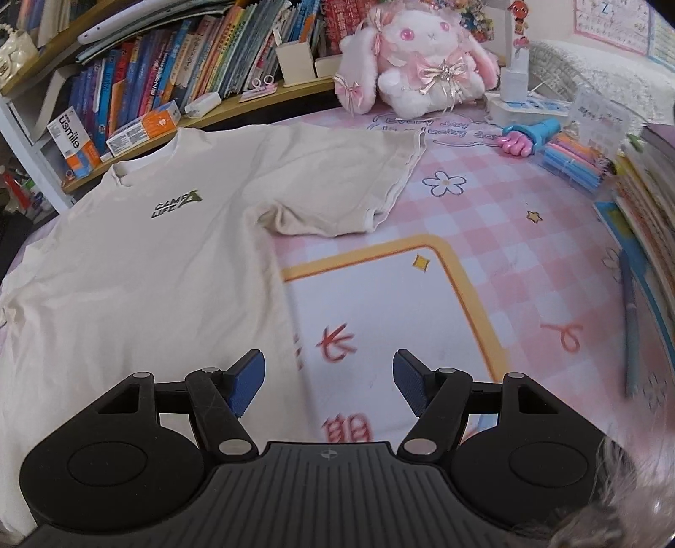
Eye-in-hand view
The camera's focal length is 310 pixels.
Query: Looking at this photo, would you say the spot at pixel (x=496, y=206) is nearer to the camera than the spot at pixel (x=276, y=350)?
Result: No.
Query: Looking at this photo, would you say the spot at pixel (x=61, y=203) is nearer to the camera than the spot at pixel (x=366, y=377)?
Result: No.
Query: Looking at this photo, would you say the spot at pixel (x=544, y=194) is nearer to the camera than the spot at pixel (x=338, y=493)?
Result: No.
